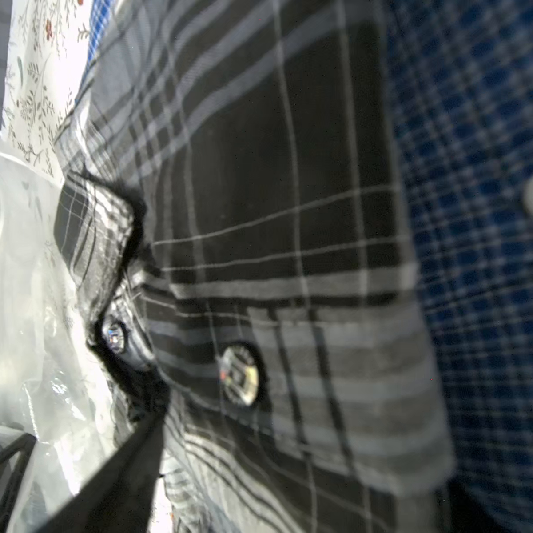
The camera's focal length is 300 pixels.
- Is the gap between the fingertips and the plaid shirt at (x=244, y=117) smaller than 200 mm? Answer in JSON.
- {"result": true}
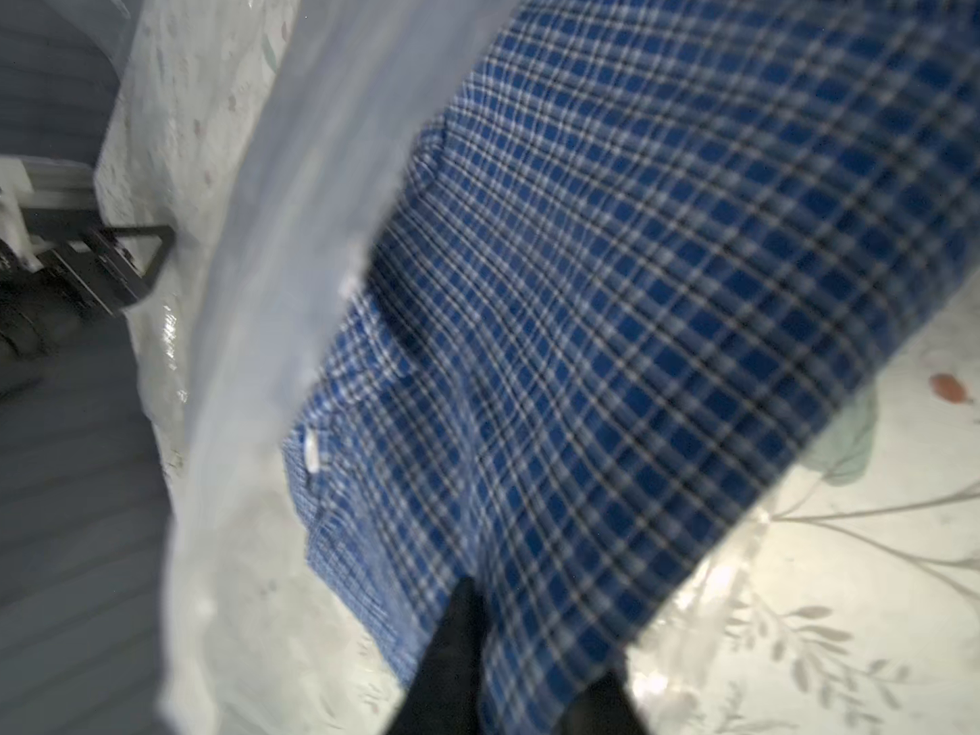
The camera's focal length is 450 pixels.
- Is the gap between the fingertips and the blue checked shirt at (x=651, y=109) smaller than 50 mm? Answer in JSON.
- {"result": false}
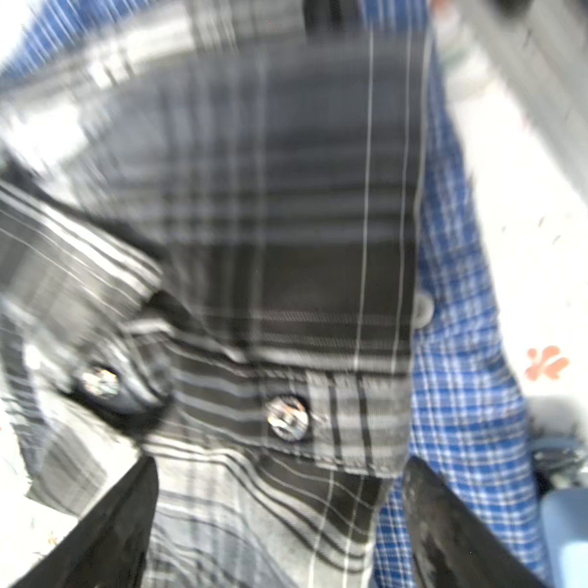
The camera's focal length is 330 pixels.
- Is the gap between the fingertips and the blue checked cloth at (x=469, y=407) smaller than 200 mm? Answer in JSON.
- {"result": true}
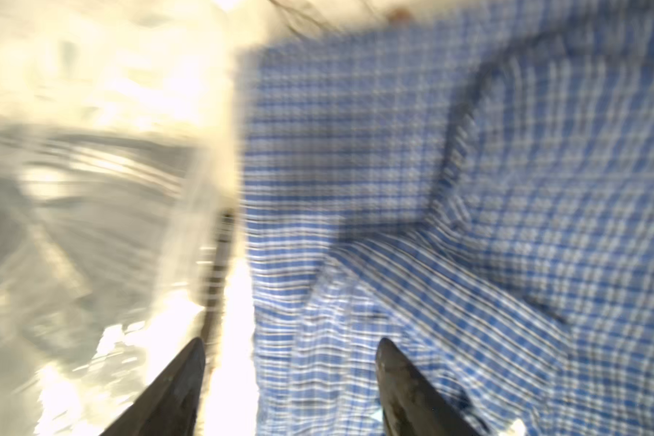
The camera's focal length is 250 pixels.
- Is the gap between the fingertips and the blue checked cloth at (x=449, y=157) smaller than 210 mm? Answer in JSON.
- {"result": true}
